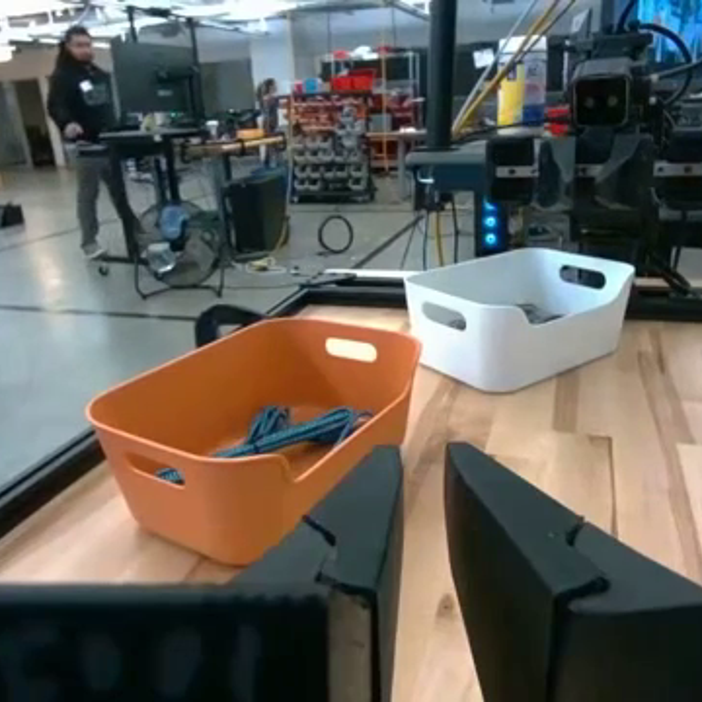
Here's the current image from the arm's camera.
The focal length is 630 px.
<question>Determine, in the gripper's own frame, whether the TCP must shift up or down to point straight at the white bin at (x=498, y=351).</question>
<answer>It's down in the gripper's frame.</answer>
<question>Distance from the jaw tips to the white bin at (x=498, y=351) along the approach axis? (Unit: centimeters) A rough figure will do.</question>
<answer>That'd be 35cm.</answer>
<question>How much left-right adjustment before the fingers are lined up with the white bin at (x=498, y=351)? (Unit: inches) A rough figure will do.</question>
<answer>Should be 4in right.</answer>
